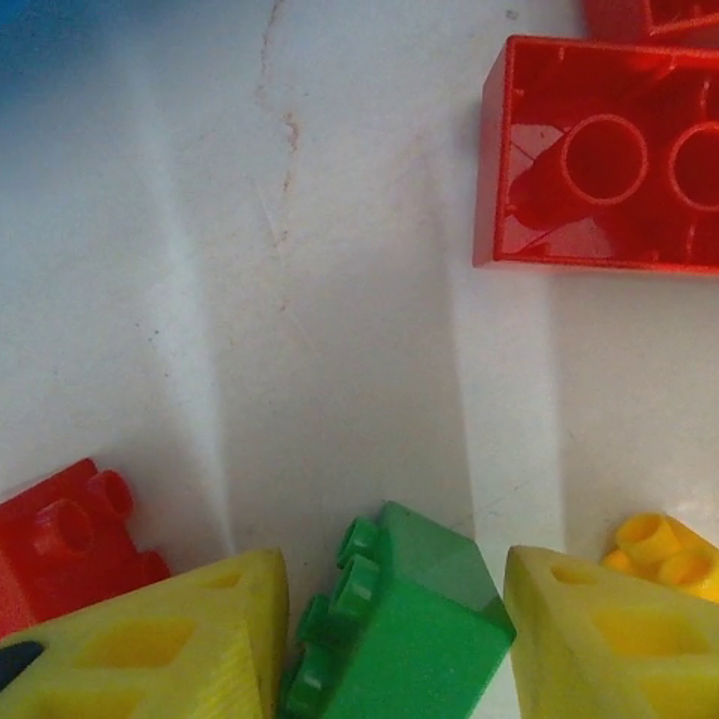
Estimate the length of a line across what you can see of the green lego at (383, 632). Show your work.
Real size ~ 3.0 cm
Opposite edges: (314, 598), (488, 685)
Apparent size = sqrt((488 - 314)**2 + (685 - 598)**2) = 195 px
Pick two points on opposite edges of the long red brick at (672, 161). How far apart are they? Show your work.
Real size ~ 3.1 cm
Opposite edges: (667, 271), (678, 50)
Apparent size = sqrt((678 - 667)**2 + (271 - 50)**2) = 221 px
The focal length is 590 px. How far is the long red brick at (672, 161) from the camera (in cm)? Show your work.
Distance from the camera = focal length * real size / apparent size = 590 * 3.1 / 221 = 8.3 cm
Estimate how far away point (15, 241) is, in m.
0.104
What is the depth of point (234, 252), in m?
0.105
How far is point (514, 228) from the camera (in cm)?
9.9
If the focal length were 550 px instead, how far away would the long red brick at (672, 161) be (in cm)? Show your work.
Distance from the camera = focal length * real size / apparent size = 550 * 3.1 / 221 = 7.7 cm
